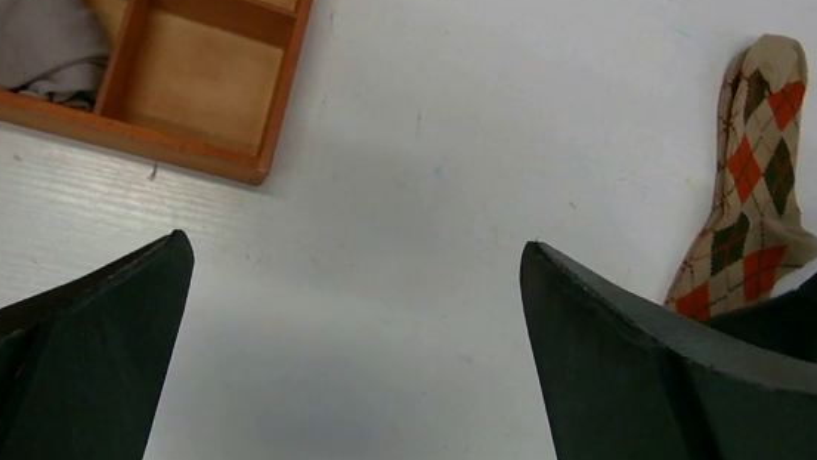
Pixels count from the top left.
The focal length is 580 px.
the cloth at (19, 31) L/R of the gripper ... Left
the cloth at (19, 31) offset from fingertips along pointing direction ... 14.8cm
